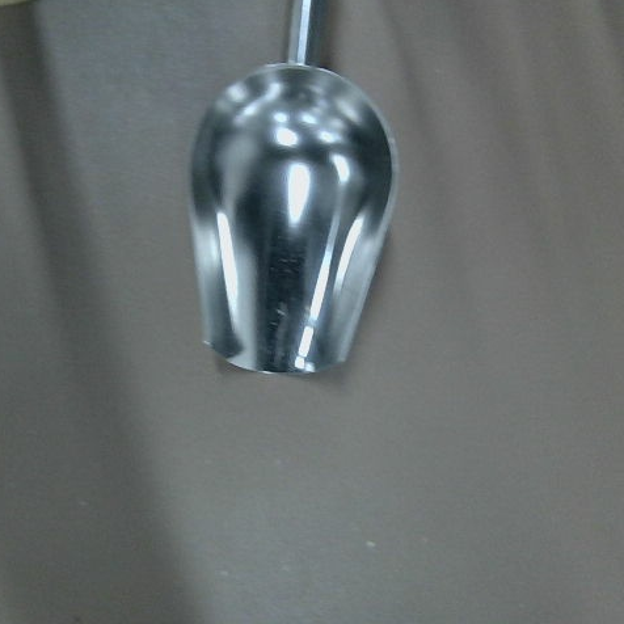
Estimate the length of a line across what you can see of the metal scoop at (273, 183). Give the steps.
Actual size ≈ 9.4 cm
Endpoints: (193, 183), (393, 183)
Size in the image = 393 - 193 = 200 px
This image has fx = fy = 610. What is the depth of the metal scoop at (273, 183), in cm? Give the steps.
Depth = focal length · actual size / size in the image = 610 · 9.4 / 200 = 28.7 cm
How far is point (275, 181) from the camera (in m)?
0.286
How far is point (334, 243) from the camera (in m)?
0.293
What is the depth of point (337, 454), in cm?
31.8
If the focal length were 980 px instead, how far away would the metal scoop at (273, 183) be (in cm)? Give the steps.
Depth = focal length · actual size / size in the image = 980 · 9.4 / 200 = 46.1 cm
